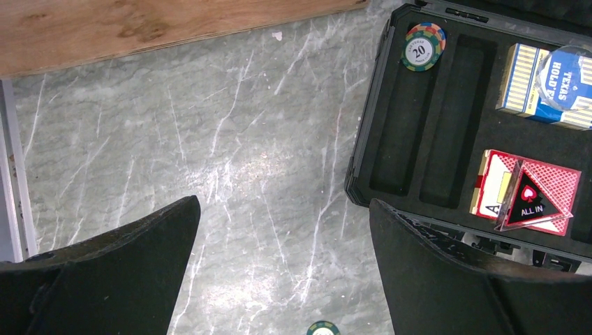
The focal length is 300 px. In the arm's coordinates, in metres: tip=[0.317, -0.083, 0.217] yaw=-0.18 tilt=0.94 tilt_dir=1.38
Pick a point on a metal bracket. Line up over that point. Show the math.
Metal bracket: pixel (17, 228)
Where the gripper would land: (288, 192)
Gap right in the image ≈ -0.339 m
Gap up in the image ≈ -0.049 m
Image right, in the arm's axes = (cos(yaw), sin(yaw)) = (cos(-0.18), sin(-0.18)) = (0.984, -0.179)
Image up, in the arm's axes = (-sin(yaw), cos(yaw)) = (0.179, 0.984)
Move = gap right · image right + gap up · image up = -0.339 · (0.984, -0.179) + (-0.049) · (0.179, 0.984) = (-0.342, 0.012) m
New position = tip + move = (0.317, -0.083) + (-0.342, 0.012) = (-0.025, -0.071) m
Distance to move = √((-0.342)² + 0.012²) = 0.342 m
Already lined up (within 0.02 m)? 0.342 ≥ 0.02, so no
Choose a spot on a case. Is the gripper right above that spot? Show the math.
Case: pixel (432, 123)
Where the gripper would land: (288, 192)
Gap right in the image ≈ 0.143 m
Gap up in the image ≈ 0.072 m
Image right, in the arm's axes = (cos(yaw), sin(yaw)) = (cos(-0.18), sin(-0.18)) = (0.984, -0.179)
Image up, in the arm's axes = (-sin(yaw), cos(yaw)) = (0.179, 0.984)
Move = gap right · image right + gap up · image up = 0.143 · (0.984, -0.179) + 0.072 · (0.179, 0.984) = (0.154, 0.045) m
New position = tip + move = (0.317, -0.083) + (0.154, 0.045) = (0.471, -0.038) m
Distance to move = √(0.154² + 0.045²) = 0.160 m
Lined up (within 0.02 m)? 0.160 ≥ 0.02, so no
